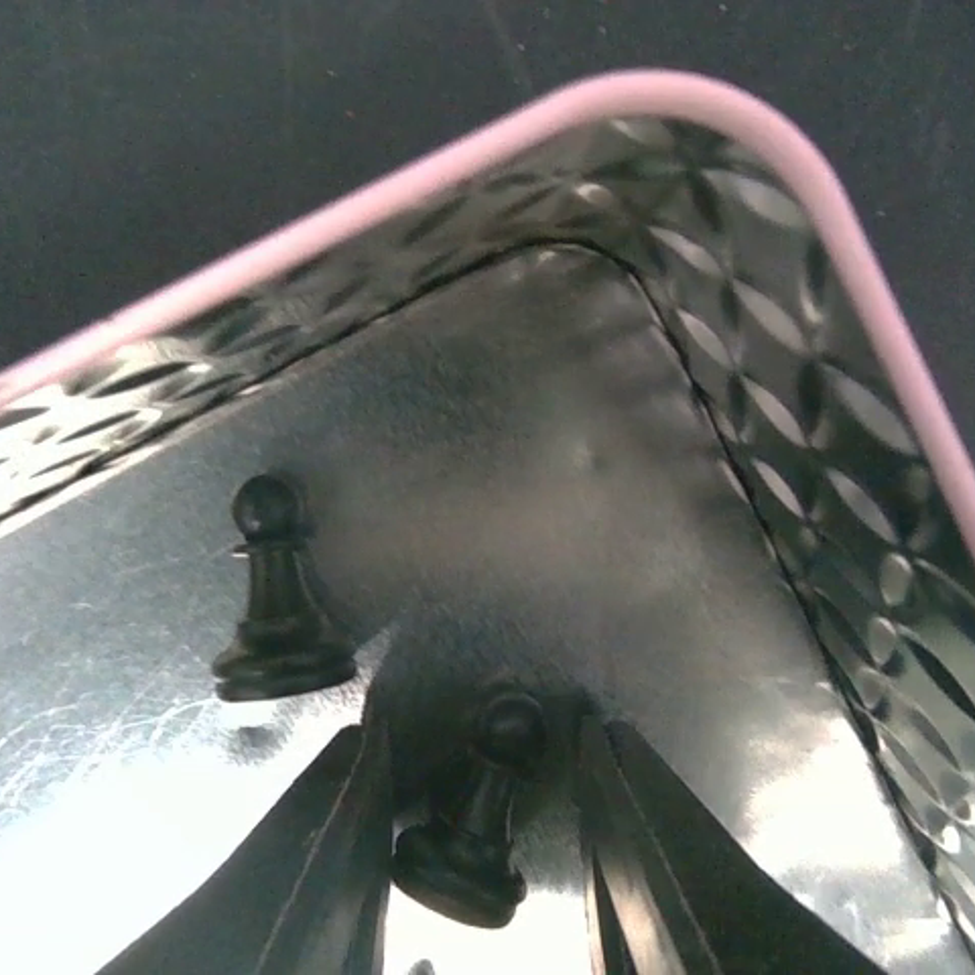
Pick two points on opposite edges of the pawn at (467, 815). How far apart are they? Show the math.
Physical size ≈ 2.4 cm
Edges: (453, 919), (482, 710)
Apparent size = √((482 - 453)² + (919 - 710)²) = 211 px
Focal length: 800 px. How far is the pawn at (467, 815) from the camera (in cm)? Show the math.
Depth = focal length · physical size / apparent size = 800 · 2.4 / 211 = 9.1 cm
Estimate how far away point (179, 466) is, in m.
0.094
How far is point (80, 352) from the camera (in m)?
0.048
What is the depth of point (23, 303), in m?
0.096
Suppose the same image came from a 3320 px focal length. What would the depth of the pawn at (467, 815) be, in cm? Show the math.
Depth = focal length · physical size / apparent size = 3320 · 2.4 / 211 = 37.8 cm
